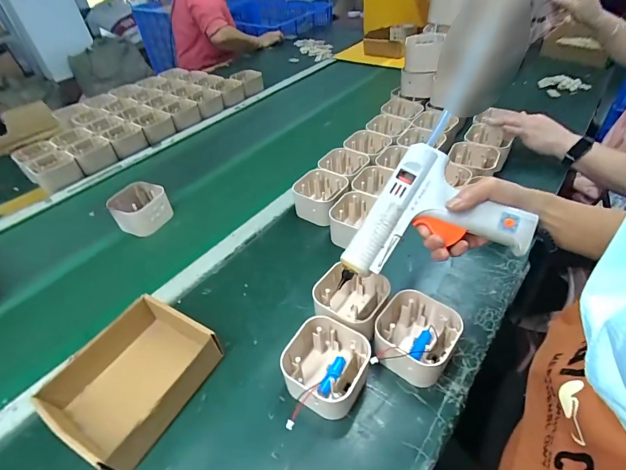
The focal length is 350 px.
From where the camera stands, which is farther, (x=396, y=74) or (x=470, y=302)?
(x=396, y=74)

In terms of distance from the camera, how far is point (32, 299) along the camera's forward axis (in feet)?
1.864

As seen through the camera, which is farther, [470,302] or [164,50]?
[164,50]

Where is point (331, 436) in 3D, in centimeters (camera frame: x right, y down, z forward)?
(2.1, 22.5, 38.9)

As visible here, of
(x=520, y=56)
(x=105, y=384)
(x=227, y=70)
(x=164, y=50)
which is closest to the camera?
(x=105, y=384)

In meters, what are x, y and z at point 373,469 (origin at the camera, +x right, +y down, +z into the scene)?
(0.064, 0.246, 0.365)

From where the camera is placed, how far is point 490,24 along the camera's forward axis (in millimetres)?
855

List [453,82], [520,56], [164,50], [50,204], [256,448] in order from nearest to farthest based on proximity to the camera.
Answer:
[256,448], [50,204], [453,82], [520,56], [164,50]

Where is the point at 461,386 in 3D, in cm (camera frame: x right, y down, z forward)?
(17.8, 18.1, 41.7)

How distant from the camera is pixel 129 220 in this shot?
636 millimetres

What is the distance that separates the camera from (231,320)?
50.7 cm

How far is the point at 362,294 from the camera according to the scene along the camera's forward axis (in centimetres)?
52.2

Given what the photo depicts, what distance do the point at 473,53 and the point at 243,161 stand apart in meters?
0.644

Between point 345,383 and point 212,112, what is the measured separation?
0.909 meters

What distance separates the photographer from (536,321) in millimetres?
1024

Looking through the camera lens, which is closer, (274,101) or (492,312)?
(492,312)

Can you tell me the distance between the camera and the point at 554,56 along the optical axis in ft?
3.600

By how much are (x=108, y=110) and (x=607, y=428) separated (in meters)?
1.211

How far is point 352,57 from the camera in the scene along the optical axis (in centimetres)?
129.0

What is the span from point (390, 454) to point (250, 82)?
1.060 metres

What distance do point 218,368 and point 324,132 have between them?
741 millimetres

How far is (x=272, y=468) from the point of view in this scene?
0.369 metres
